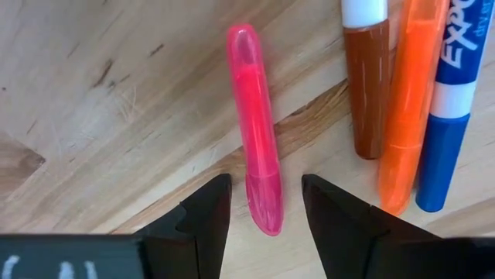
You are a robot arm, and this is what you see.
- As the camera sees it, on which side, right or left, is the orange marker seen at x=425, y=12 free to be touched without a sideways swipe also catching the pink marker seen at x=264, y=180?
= right
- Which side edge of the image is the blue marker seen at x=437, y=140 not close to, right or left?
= left
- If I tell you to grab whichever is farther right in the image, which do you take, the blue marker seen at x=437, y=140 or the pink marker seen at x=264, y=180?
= the blue marker
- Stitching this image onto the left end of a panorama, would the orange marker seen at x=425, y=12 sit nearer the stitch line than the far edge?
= yes
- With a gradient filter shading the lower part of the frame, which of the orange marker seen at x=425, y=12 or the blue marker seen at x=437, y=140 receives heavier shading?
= the blue marker
